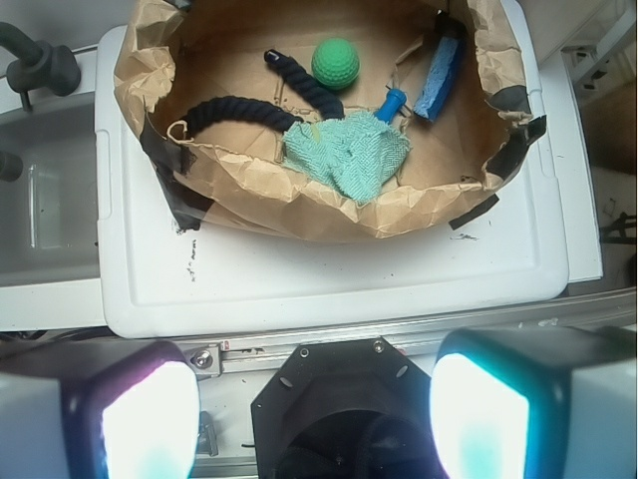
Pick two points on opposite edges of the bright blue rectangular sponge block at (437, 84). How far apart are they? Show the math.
Physical size ~ 6.6 cm
Opposite edges: (425, 117), (455, 39)
Apparent size = sqrt((455 - 425)**2 + (117 - 39)**2) = 84 px
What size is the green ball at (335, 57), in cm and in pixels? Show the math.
Physical size ~ 4.2 cm
Opposite edges: (335, 38), (335, 89)
Apparent size = 89 - 38 = 51 px
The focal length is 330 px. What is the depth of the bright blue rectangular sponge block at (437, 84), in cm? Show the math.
Depth = focal length * physical size / apparent size = 330 * 6.6 / 84 = 25.9 cm
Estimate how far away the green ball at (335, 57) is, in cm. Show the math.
Depth = focal length * physical size / apparent size = 330 * 4.2 / 51 = 27.2 cm
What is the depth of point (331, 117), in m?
0.285
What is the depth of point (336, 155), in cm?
25.7
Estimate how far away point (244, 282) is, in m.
0.294
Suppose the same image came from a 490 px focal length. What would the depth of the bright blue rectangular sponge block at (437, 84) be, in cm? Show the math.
Depth = focal length * physical size / apparent size = 490 * 6.6 / 84 = 38.5 cm
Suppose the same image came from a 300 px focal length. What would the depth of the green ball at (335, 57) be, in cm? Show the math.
Depth = focal length * physical size / apparent size = 300 * 4.2 / 51 = 24.7 cm
